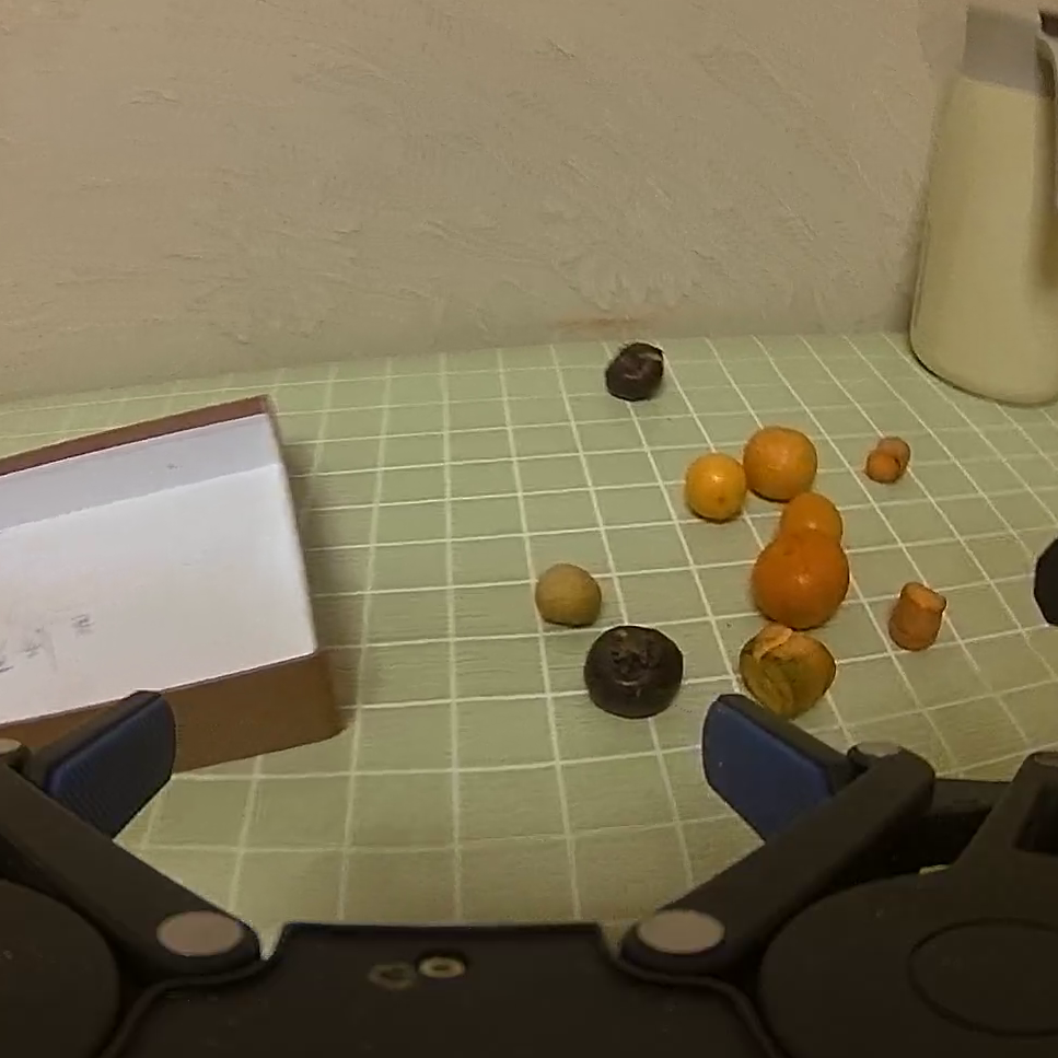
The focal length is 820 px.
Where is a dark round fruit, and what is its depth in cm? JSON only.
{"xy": [631, 670], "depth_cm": 29.4}
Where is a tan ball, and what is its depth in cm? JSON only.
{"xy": [566, 595], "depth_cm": 33.5}
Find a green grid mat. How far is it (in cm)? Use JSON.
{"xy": [463, 803], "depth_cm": 27.6}
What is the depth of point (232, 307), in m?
0.567
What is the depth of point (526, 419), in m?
0.487
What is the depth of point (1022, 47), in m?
0.348
